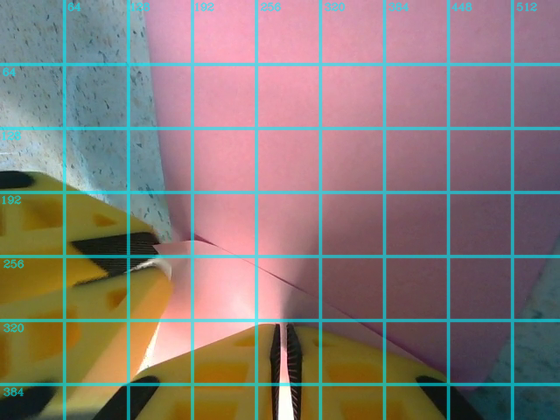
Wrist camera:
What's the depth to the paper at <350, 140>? roughly 2.5 in
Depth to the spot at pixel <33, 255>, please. roughly 3.3 in
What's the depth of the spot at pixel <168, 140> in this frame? roughly 4.0 in
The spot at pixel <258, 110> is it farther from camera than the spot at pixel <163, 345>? no
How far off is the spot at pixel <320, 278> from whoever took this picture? roughly 3.1 in
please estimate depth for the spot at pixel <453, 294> roughly 2.4 in
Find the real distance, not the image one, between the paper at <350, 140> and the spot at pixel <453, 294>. roughly 1.3 in
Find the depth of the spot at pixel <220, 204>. roughly 3.8 in
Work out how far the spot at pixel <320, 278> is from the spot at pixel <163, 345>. roughly 4.1 in
